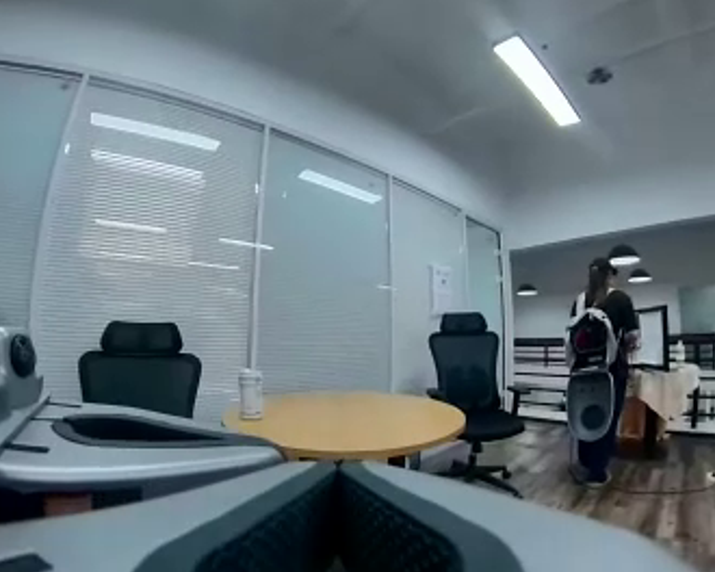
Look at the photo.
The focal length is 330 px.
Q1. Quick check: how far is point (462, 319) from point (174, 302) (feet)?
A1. About 6.3ft.

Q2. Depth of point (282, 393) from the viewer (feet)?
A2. About 5.9ft.

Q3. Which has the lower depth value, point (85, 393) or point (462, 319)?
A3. Point (85, 393).

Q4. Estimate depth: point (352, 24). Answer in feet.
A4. About 7.6ft.

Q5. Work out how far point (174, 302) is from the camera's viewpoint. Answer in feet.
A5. About 4.9ft.

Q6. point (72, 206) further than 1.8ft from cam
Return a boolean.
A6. True

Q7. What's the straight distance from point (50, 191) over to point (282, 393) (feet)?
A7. About 5.2ft.

